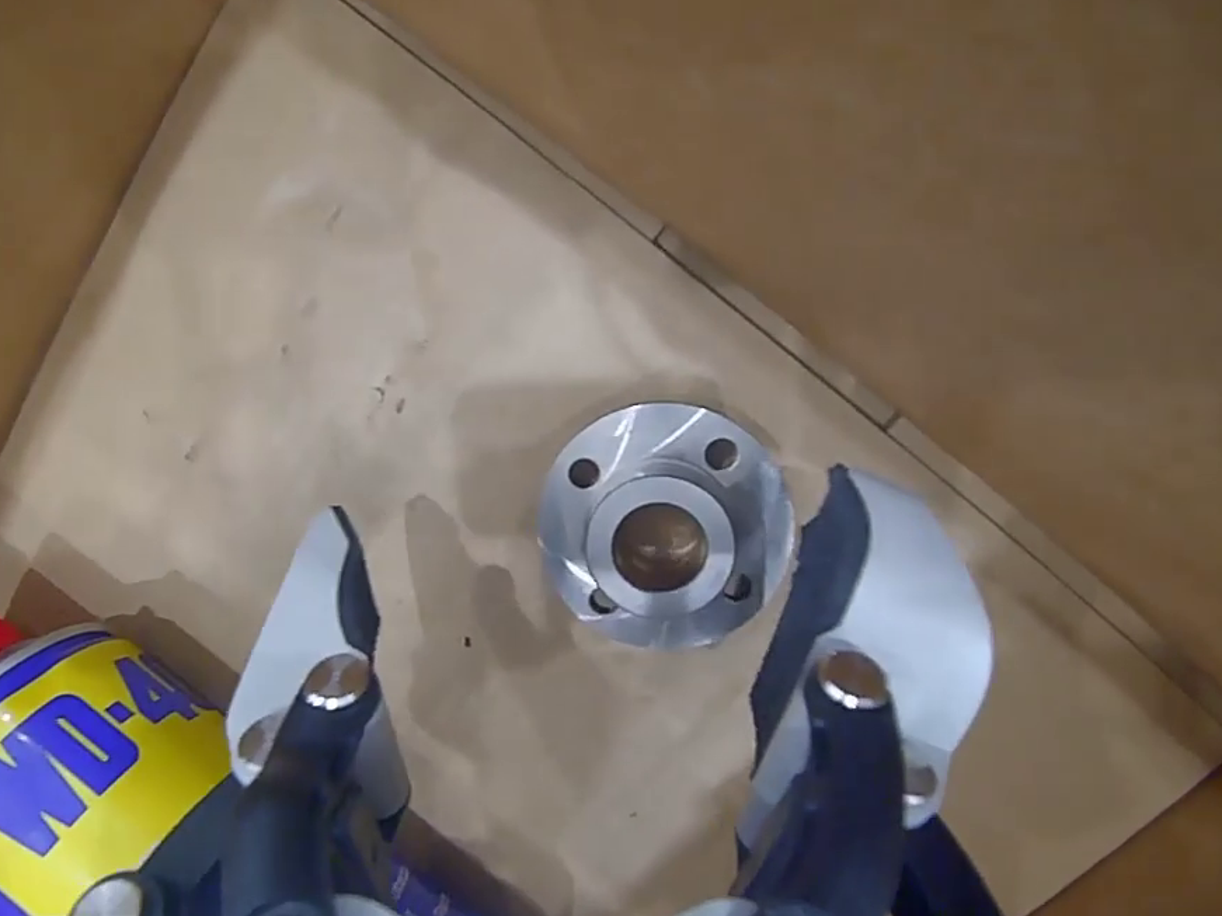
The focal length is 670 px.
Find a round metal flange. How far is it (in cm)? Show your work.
Position in the image: (664, 539)
Edges: (667, 403), (667, 648)
Span in the image = 648 - 403 = 245 px
Actual span ~ 5.3 cm
Depth = focal length * actual span / span in the image = 670 * 5.3 / 245 = 14.5 cm
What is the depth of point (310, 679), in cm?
8.8
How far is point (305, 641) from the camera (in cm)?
9.6
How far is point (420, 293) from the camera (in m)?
0.147
